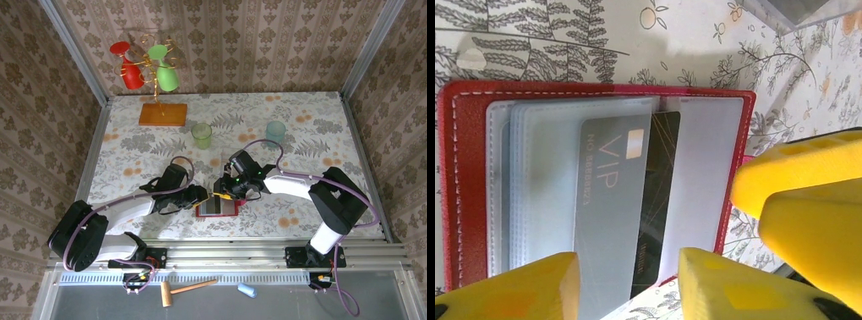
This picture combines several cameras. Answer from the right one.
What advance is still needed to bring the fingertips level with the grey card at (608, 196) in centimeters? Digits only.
3.1
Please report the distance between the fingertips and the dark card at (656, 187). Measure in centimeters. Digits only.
5.2
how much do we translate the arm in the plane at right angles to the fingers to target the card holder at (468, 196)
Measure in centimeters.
4.5 to the left / 2.0 up
